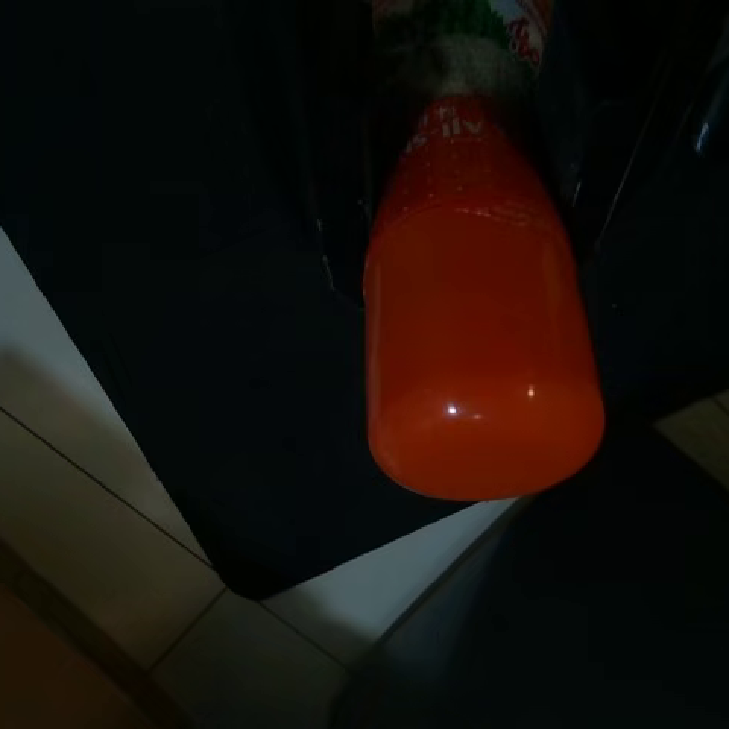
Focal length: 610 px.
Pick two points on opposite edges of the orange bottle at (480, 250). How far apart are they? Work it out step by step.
Physical size ≈ 5.0 cm
Edge pixels: (477, 100), (487, 501)
Size in pixels = √((487 - 477)² + (501 - 100)²) = 401 px
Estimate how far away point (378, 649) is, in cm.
80.1
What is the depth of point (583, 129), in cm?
6.3
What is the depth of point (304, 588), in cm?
80.6
